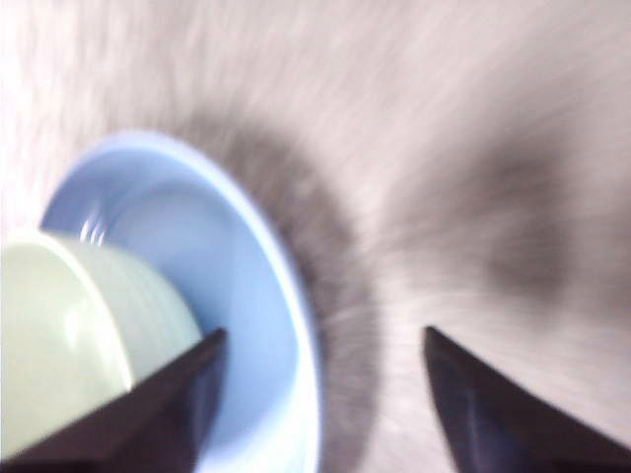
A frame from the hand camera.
Q1. left or right of the jaws: the blue plate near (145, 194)
A1. Left.

Q2. Ignoring left-right and up-down, how far ahead of the fingers along the gripper's pointing direction is the blue plate in mm?
A2. 111 mm.

Q3. What vertical correction in the tool frame aligns the tool tip with the blue plate in mm?
A3. 11 mm up.

